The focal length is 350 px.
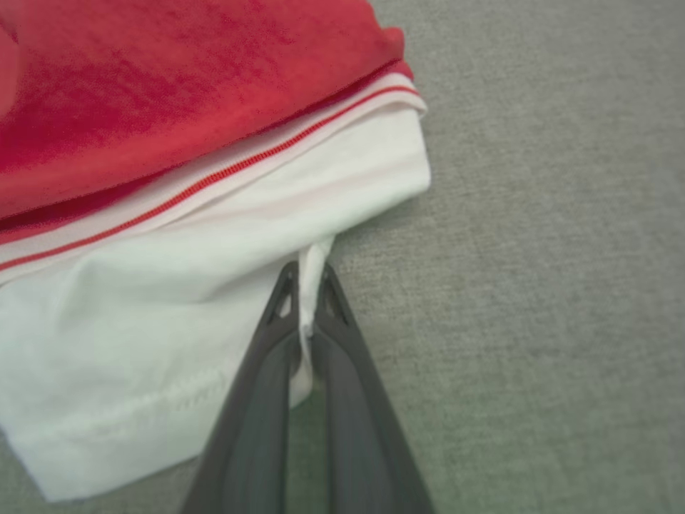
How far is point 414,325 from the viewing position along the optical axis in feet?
0.313

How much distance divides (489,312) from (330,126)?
0.070 metres

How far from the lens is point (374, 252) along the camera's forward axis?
0.103 meters

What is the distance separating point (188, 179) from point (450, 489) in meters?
0.109

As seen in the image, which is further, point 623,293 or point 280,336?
point 623,293

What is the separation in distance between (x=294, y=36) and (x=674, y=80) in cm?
14.3

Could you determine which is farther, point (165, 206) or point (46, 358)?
point (165, 206)

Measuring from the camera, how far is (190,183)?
0.103m

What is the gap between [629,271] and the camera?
0.333 ft

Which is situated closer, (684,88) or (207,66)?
(207,66)

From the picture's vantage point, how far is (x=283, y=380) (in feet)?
0.230

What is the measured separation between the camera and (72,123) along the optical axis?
0.095 metres

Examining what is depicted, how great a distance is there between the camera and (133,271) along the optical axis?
77 millimetres

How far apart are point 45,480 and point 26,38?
4.44 inches

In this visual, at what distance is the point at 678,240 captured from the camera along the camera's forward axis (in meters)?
0.105

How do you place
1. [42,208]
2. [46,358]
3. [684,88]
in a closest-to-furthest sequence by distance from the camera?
1. [46,358]
2. [42,208]
3. [684,88]

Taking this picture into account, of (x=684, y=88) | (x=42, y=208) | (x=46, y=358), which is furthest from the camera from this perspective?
(x=684, y=88)

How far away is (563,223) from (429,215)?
0.127 ft

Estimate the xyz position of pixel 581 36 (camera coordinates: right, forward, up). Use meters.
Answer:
(0.097, 0.144, 0.090)

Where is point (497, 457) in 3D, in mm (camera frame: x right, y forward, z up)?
(37, 85, -47)

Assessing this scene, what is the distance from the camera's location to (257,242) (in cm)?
8.5

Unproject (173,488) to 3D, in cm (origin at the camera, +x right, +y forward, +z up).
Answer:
(-4.1, 8.1, -5.7)

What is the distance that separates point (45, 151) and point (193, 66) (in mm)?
53
